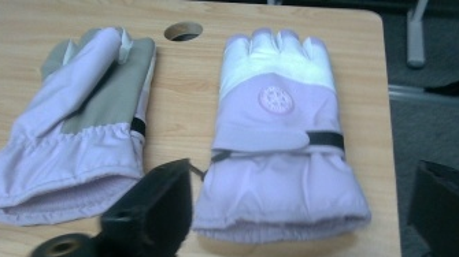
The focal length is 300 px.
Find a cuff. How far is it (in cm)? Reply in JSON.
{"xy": [282, 220], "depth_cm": 18.0}
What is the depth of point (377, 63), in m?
0.325
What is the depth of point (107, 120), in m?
0.241
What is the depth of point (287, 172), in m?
0.198
